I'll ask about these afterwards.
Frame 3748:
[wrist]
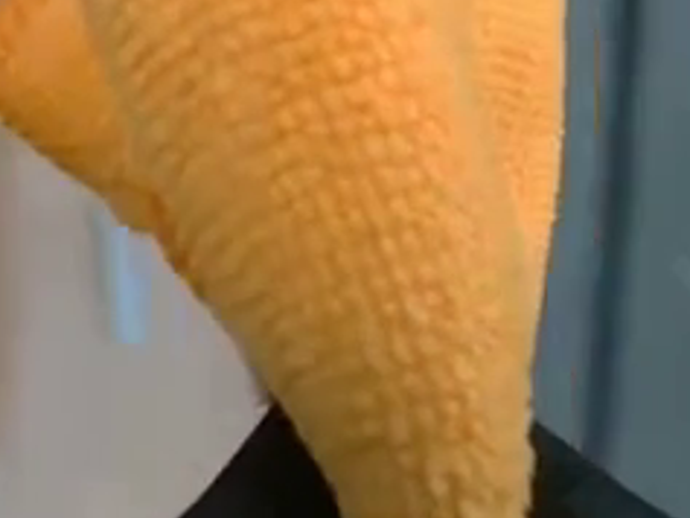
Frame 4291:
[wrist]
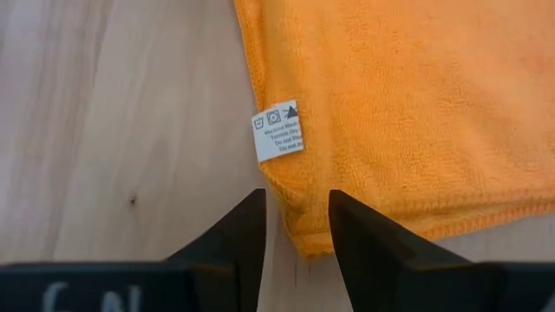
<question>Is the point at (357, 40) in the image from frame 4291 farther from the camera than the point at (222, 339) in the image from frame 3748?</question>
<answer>nope</answer>
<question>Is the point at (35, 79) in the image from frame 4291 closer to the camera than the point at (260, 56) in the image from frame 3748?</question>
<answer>nope</answer>
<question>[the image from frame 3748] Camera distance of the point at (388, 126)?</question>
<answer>7.3 centimeters</answer>
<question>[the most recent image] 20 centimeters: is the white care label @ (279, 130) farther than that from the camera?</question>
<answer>nope</answer>
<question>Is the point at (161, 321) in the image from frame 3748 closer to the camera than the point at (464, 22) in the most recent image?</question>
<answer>nope</answer>
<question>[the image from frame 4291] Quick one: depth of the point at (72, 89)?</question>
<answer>13.3 centimeters</answer>
